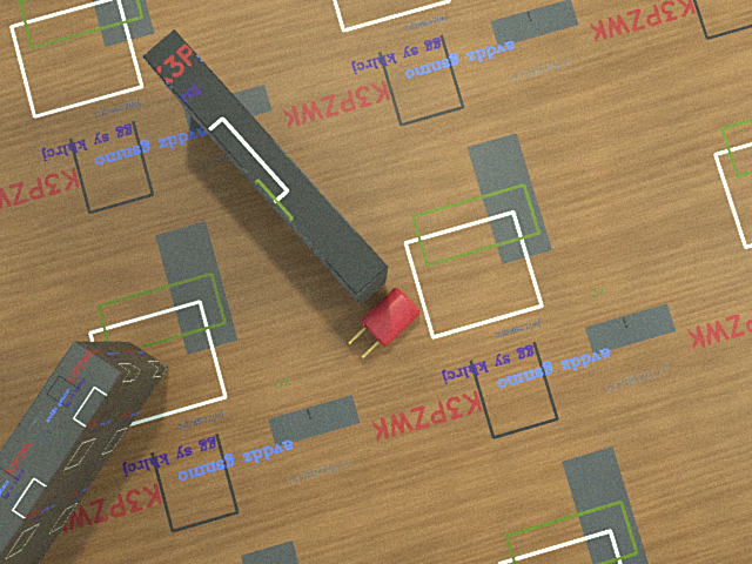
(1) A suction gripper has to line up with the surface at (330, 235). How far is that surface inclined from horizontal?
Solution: 0 deg
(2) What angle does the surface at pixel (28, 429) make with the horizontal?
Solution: 0 deg
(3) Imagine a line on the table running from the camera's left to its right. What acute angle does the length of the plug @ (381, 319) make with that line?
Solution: 44 deg
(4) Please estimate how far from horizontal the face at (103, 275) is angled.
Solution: 0 deg
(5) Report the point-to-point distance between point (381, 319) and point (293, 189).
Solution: 122 mm
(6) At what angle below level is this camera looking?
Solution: 85 deg
